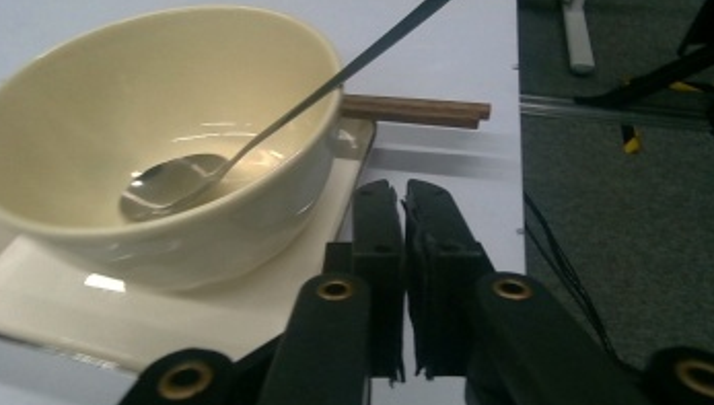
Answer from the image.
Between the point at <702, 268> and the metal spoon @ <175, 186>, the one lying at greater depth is the point at <702, 268>.
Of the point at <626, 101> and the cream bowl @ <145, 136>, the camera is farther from the point at <626, 101>.
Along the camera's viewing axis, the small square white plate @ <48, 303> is 17.5 cm out.
